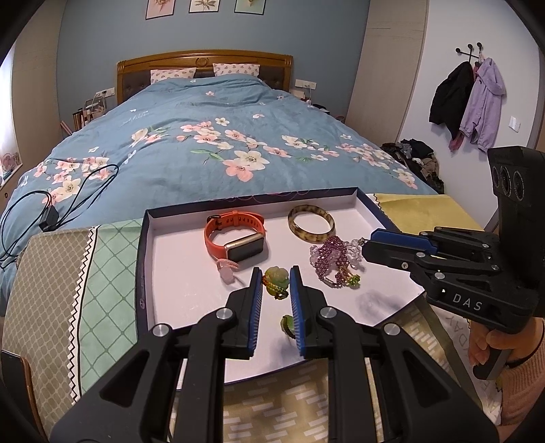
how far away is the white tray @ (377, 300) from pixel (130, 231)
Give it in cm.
That's roughly 30.0 centimetres.
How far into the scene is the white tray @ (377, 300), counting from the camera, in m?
Maybe 0.197 metres.
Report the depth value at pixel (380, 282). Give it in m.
0.216 metres, roughly.
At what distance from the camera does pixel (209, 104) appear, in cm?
I'd say 106.3 centimetres.
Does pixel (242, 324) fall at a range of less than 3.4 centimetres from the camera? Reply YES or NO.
NO
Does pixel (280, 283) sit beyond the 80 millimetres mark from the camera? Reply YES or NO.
YES
